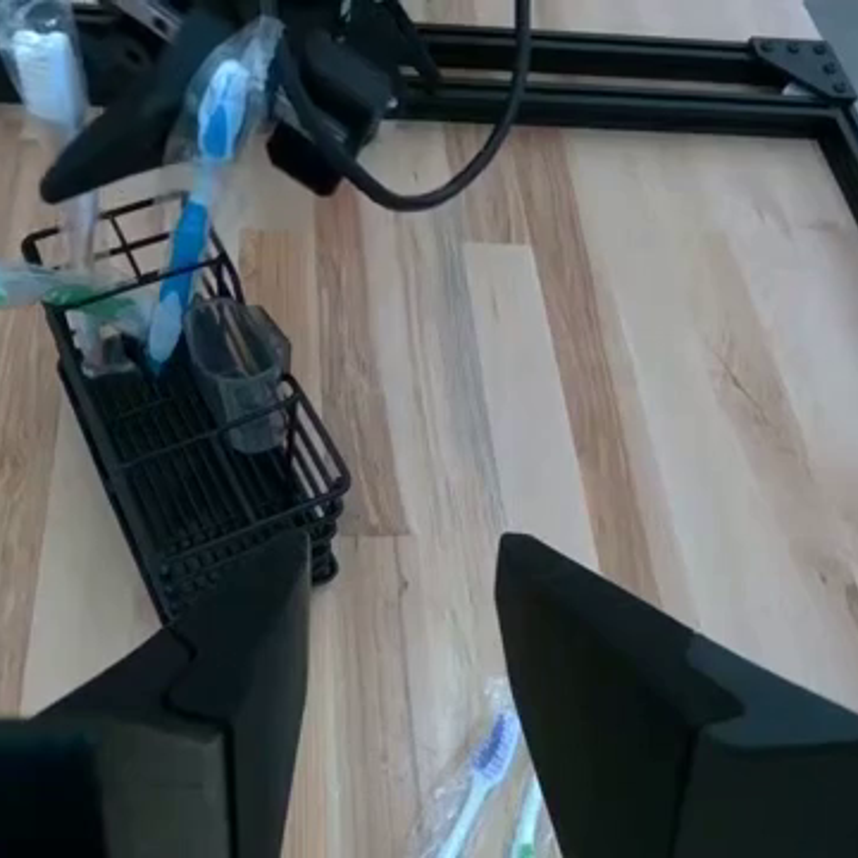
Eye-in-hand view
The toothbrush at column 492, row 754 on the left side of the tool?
No.
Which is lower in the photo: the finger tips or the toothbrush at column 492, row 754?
The toothbrush at column 492, row 754.
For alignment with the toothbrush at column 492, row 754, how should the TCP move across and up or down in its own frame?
Right 5.7 cm, down 18.7 cm.
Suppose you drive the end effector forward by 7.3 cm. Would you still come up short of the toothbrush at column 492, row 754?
Yes.
